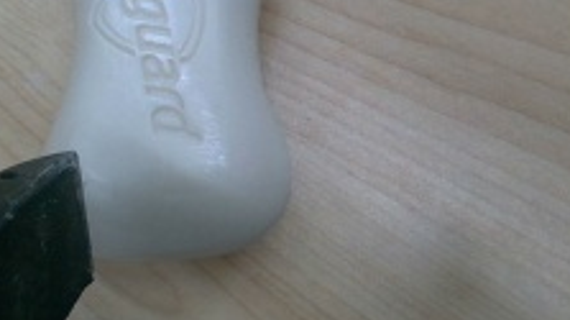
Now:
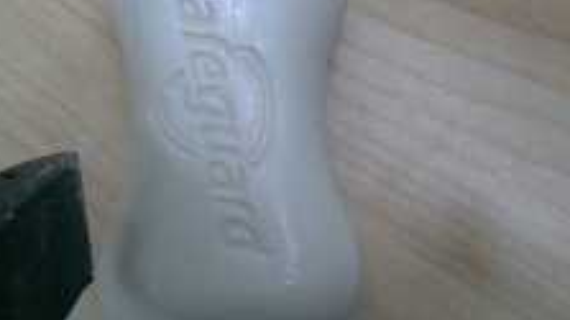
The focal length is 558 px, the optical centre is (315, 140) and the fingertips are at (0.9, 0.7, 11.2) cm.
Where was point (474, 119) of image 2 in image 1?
[405, 54]
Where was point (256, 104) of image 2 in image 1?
[187, 7]
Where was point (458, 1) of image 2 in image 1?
out of view
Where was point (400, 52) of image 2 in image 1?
out of view
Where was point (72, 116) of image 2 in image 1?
[24, 56]
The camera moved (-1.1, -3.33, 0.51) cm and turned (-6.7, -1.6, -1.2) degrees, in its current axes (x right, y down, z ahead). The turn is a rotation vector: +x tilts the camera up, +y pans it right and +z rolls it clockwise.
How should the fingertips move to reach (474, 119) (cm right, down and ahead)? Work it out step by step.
Match in image 1: (405, 54)
Lens distortion: small
Corrected for the turn = (405, 54) rotated by (6.7, 1.6, 1.2) degrees = (426, -13)
Parallax in y = -13 - 119 = -132 px
Pixels from centre = -13 - 140 = -153 px
Depth = (focal length * move down - pixels from centre * move ahead) / parallax = (558 * (-3.33) - (-153) * 0.51) / (-132) = (-1858.14 - (-78.03)) / (-132) = -1780.11 / (-132) = 13.5 cm
Right of the camera = (x - centre x) * depth / focal length = (474 - 315) * 13.5 / 558 = 3.8 cm
Down from the camera = (y - centre y) * depth / focal length = (119 - 140) * 13.5 / 558 = -0.5 cm
Offset = (right, down, depth) - fingertips = (3.8, -0.5, 13.5) - (0.9, 0.7, 11.2) = (2.9, -1.2, 2.3) cm
Would closing now pinch that exact spot? no
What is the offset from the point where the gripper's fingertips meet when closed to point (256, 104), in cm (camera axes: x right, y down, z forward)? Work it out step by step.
Match in image 1: (187, 7)
Lens distortion: small
Corrected for the turn = (187, 7) rotated by (6.7, 1.6, 1.2) degrees = (203, -66)
Parallax in y = -66 - 104 = -170 px
Pixels from centre = -66 - 140 = -206 px
Depth = (focal length * move down - pixels from centre * move ahead) / parallax = (558 * (-3.33) - (-206) * 0.51) / (-170) = (-1858.14 - (-105.06)) / (-170) = -1753.08 / (-170) = 10.3 cm
Right of the camera = (x - centre x) * depth / focal length = (256 - 315) * 10.3 / 558 = -1.1 cm
Down from the camera = (y - centre y) * depth / focal length = (104 - 140) * 10.3 / 558 = -0.7 cm
Offset = (right, down, depth) - fingertips = (-1.1, -0.7, 10.3) - (0.9, 0.7, 11.2) = (-2.0, -1.4, -0.9) cm
Would closing now pinch that exact spot? maybe
